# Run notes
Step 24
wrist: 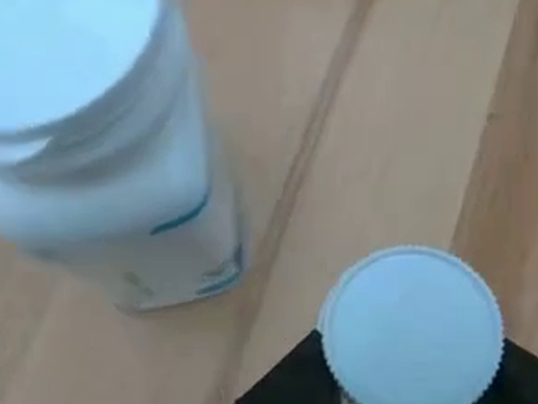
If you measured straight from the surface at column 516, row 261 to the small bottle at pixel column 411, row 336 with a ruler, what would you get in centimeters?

8.1 centimeters

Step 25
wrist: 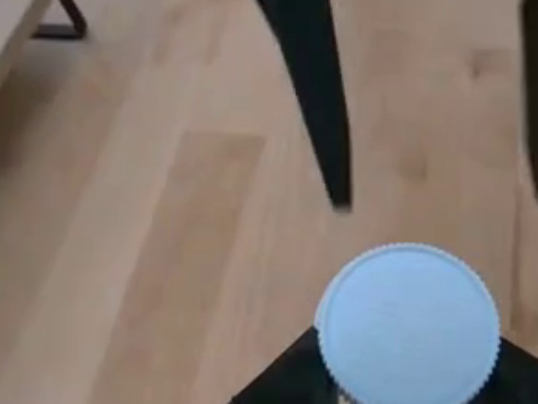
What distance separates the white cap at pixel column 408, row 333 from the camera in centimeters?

8.0 centimeters

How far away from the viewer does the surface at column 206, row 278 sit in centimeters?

30.1 centimeters

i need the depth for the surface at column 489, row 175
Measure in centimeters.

30.1 centimeters

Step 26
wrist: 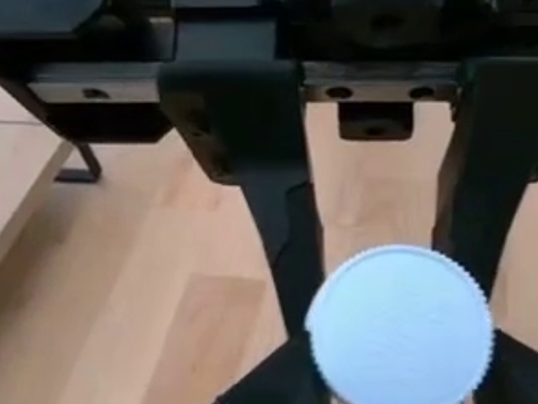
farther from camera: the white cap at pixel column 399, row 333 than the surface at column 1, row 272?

Nope

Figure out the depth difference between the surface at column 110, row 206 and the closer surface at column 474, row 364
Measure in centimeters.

34.7 centimeters

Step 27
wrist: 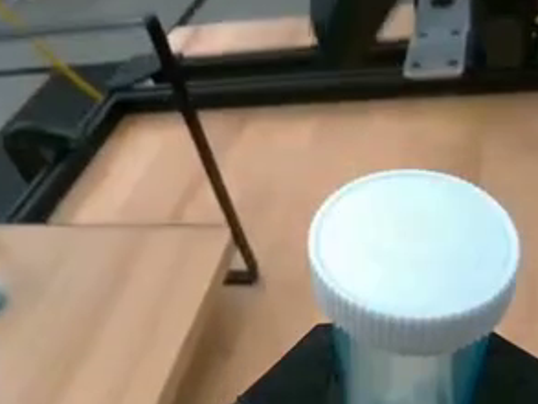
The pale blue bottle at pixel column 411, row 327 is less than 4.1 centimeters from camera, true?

Nope

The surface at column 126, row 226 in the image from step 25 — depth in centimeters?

32.9 centimeters

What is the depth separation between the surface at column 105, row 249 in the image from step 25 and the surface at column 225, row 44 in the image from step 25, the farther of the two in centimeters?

7.1 centimeters

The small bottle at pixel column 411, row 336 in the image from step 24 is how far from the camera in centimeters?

8.0 centimeters

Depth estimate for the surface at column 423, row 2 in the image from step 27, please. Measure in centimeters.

57.9 centimeters

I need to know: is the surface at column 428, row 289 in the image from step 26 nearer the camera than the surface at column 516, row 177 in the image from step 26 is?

Yep

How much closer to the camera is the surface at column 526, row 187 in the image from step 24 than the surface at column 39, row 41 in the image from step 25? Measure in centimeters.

27.7 centimeters

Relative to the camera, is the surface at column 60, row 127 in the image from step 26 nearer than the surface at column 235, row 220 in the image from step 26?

Yep

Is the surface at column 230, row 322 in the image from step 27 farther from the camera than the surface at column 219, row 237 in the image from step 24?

Yep

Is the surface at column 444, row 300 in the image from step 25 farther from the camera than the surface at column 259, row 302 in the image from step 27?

Nope

